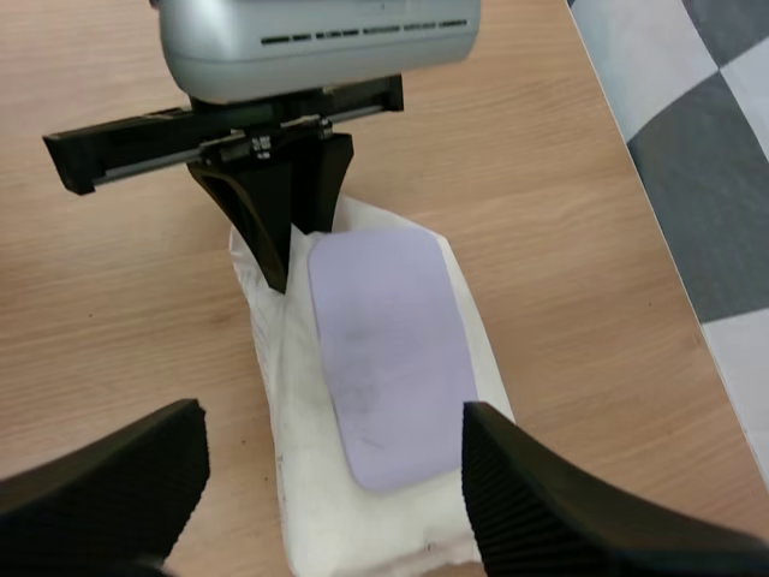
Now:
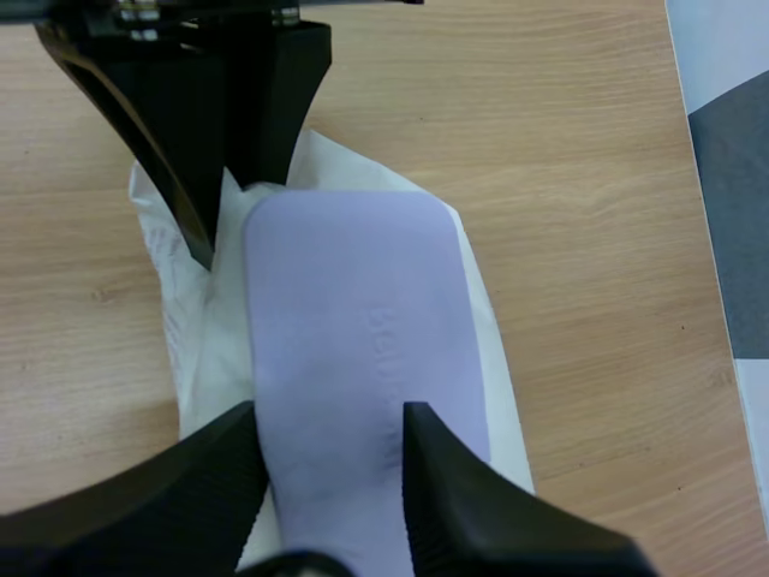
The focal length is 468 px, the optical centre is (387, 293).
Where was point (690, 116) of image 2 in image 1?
[628, 143]
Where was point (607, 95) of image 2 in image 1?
[557, 137]
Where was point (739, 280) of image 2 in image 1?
[690, 261]
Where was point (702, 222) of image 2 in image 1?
[653, 221]
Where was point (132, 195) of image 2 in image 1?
[231, 250]
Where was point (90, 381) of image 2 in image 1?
[215, 378]
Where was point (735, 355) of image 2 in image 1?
[700, 320]
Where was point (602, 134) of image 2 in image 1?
[558, 166]
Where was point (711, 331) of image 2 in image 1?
[676, 304]
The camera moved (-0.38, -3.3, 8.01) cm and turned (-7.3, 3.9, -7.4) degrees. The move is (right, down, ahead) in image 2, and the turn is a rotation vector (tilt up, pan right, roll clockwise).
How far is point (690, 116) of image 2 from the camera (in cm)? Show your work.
Match in image 1: (628, 143)
Lens distortion: small
Without the rotation = (628, 143) rotated by (7.3, -3.9, 7.4) degrees = (620, 112)
Parallax in x = 620 - 690 = -70 px
Pixels from centre = 620 - 387 = 233 px
Depth = (focal length * move right - pixels from centre * move ahead) / parallax = (468 * (-0.38) - 233 * 8.01) / (-70) = (-177.84 - 1866.33) / (-70) = -2044.17 / (-70) = 29.2 cm
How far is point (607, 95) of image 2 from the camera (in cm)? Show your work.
Match in image 1: (557, 137)
Lens distortion: small
Without the rotation = (557, 137) rotated by (7.3, -3.9, 7.4) degrees = (552, 95)
Parallax in x = 552 - 607 = -55 px
Pixels from centre = 552 - 387 = 165 px
Depth = (focal length * move right - pixels from centre * move ahead) / parallax = (468 * (-0.38) - 165 * 8.01) / (-55) = (-177.84 - 1321.65) / (-55) = -1499.49 / (-55) = 27.3 cm
